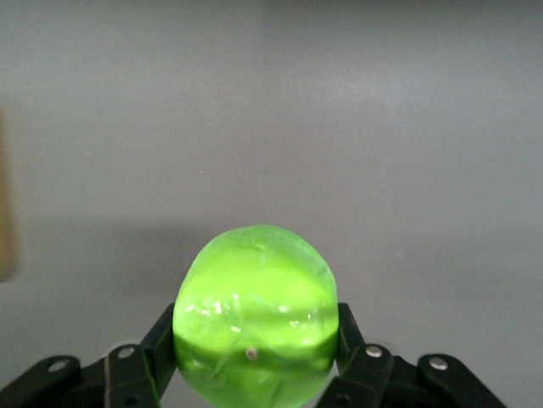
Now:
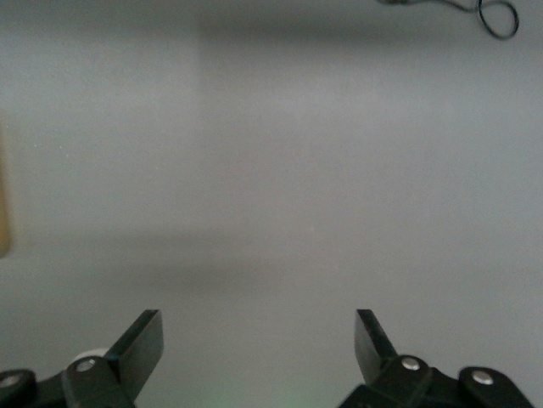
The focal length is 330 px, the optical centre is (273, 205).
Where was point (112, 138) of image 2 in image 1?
[145, 133]
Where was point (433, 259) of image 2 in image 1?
out of view
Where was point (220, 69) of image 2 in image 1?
[289, 41]
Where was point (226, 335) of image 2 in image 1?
hidden
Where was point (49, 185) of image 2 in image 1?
[64, 193]
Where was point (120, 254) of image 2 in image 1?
[152, 281]
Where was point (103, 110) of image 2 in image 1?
[135, 96]
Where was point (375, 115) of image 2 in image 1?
[494, 103]
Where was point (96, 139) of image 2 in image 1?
[125, 134]
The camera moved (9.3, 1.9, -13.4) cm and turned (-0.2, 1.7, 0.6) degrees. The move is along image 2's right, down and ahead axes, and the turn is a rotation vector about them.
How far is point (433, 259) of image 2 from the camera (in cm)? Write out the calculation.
In image 1: out of view, so can't triangulate
Estimated depth ~ 60.3 cm
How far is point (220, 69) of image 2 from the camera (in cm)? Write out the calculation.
In image 1: (289, 41)
Lens distortion: small
Without the rotation = (289, 41) rotated by (0.2, -1.7, -0.6) degrees = (277, 40)
Disparity in x = 277 - 220 = 57 px
Pixels from centre = 277 - 273 = 4 px
Depth = (focal length * move right - pixels from centre * move ahead) / disparity = (330 * 9.3 - 4 * (-13.4)) / 57 = (3069 - (-53.6)) / 57 = 3122.6 / 57 = 54.8 cm
